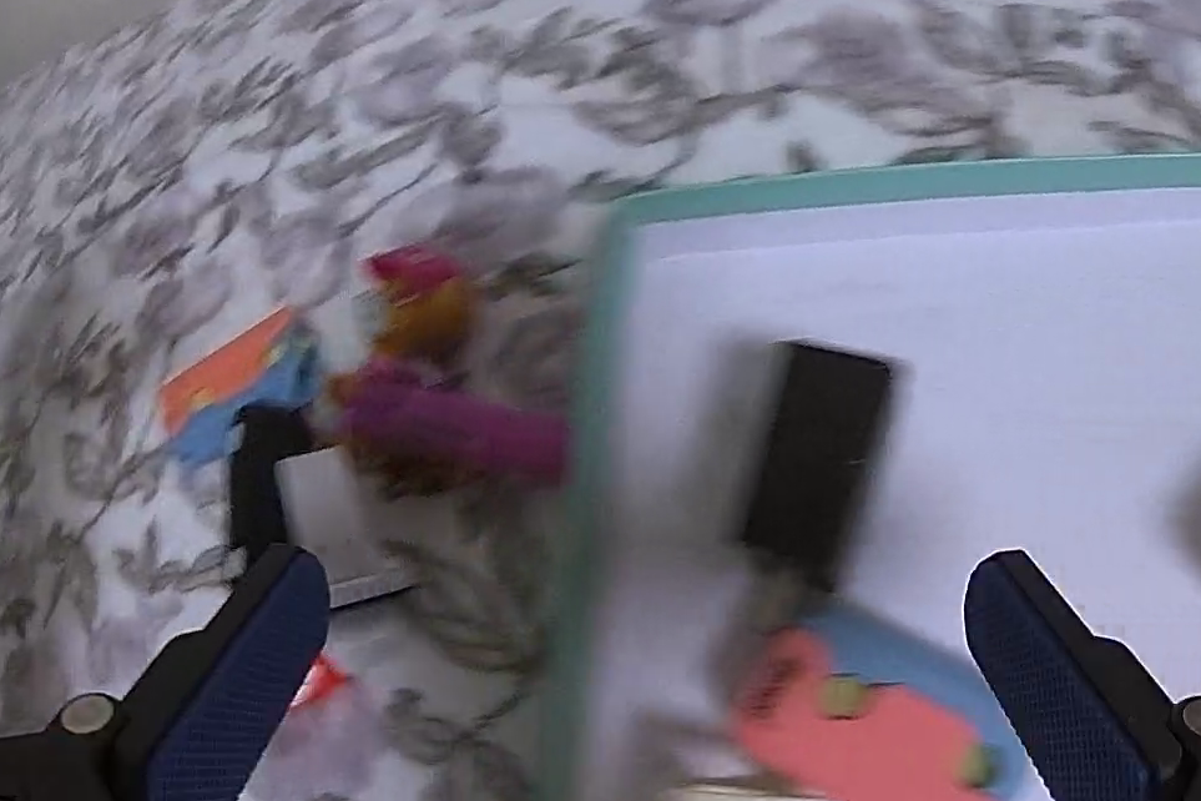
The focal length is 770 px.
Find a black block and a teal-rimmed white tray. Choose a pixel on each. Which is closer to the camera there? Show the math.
Black block: pixel (815, 459), depth ≈ 16.6 cm
Teal-rimmed white tray: pixel (1024, 195), depth ≈ 21.4 cm
Depths: 16.6 < 21.4
Closer to the camera: black block
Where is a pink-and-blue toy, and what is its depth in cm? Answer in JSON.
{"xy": [876, 746], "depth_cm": 14.5}
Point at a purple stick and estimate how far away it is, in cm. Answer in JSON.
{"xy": [457, 428], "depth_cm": 21.4}
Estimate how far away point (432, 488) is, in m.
0.234
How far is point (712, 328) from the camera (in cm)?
23.5
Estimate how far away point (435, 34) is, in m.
0.371
